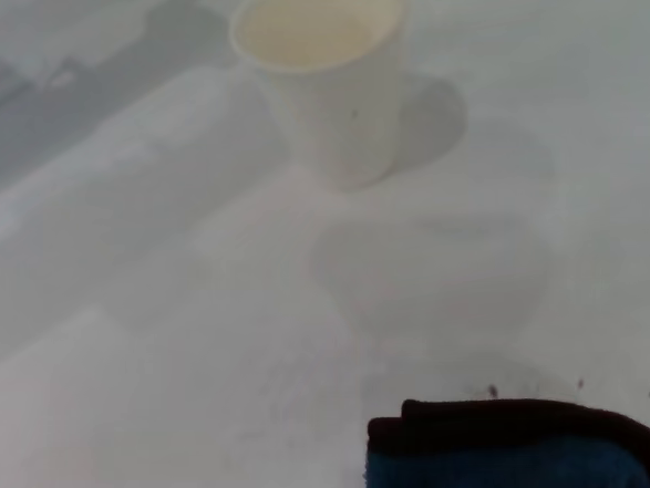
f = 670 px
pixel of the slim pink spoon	Not in frame.
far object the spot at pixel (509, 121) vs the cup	spot at pixel (509, 121)
